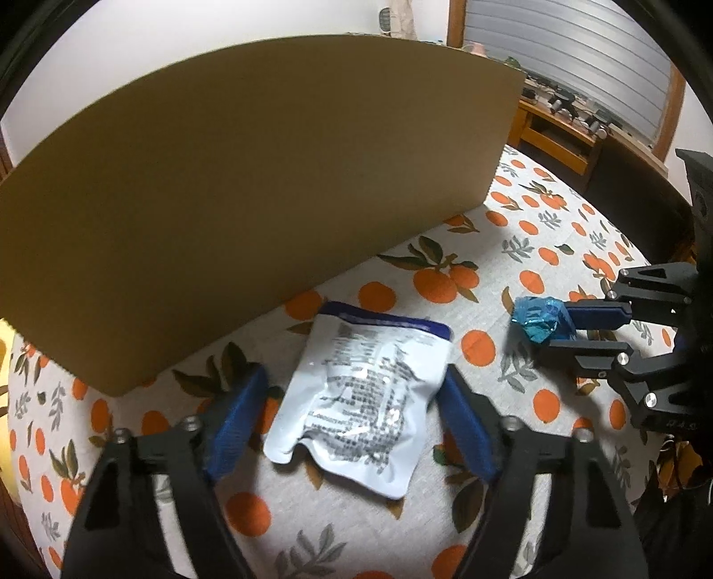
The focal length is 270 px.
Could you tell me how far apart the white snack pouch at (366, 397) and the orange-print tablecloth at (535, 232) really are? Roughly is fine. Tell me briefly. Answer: 0.20m or so.
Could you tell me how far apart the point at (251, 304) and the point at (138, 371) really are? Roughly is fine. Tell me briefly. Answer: 0.07m or so.
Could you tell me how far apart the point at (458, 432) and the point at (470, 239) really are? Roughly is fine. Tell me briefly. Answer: 0.14m or so.
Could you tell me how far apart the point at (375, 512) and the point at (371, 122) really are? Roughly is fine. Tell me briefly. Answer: 0.16m or so.
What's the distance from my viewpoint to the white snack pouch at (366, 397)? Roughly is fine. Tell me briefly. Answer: 0.10m.
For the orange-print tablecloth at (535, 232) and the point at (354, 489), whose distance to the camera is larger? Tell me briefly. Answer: Probably the orange-print tablecloth at (535, 232).
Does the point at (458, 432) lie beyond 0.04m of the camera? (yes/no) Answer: Yes.
